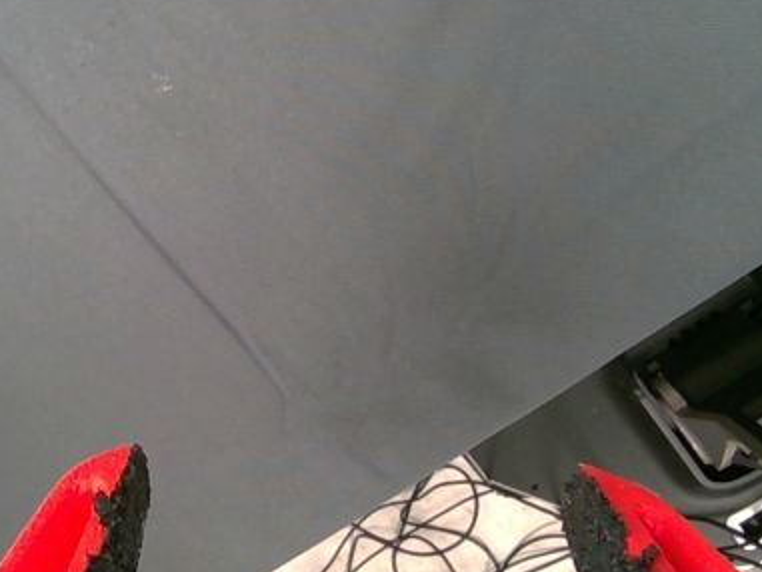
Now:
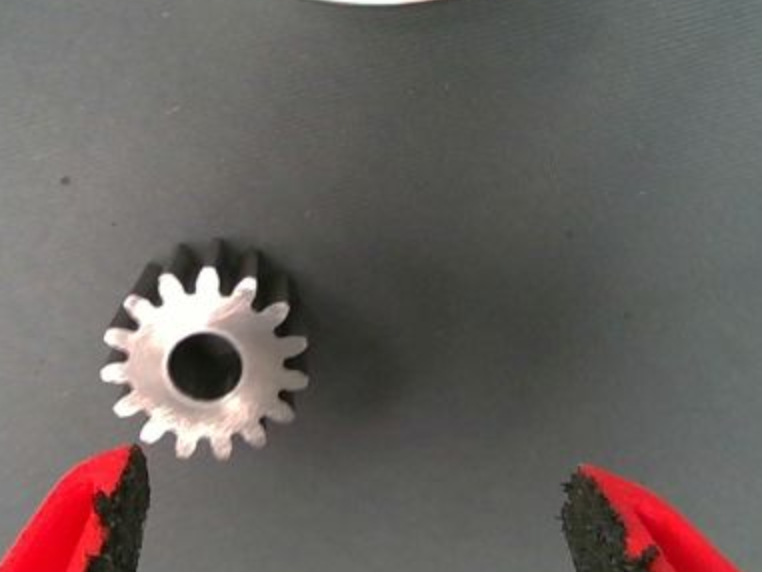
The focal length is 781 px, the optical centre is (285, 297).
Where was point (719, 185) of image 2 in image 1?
out of view
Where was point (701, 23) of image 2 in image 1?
out of view
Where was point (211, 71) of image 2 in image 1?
out of view
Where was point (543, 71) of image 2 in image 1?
out of view
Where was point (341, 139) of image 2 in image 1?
out of view
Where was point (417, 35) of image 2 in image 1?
out of view
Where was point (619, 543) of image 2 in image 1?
on the gripper
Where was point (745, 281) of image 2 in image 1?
out of view
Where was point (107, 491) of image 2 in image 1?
on the gripper
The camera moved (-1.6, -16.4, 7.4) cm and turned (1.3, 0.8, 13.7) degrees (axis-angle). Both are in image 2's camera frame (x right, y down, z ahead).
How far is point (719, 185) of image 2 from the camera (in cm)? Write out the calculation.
Same point in image 1: out of view, so can't triangulate
Depth ≈ 16.9 cm
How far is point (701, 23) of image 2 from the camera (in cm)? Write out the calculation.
Same point in image 1: out of view, so can't triangulate
Depth ≈ 15.7 cm
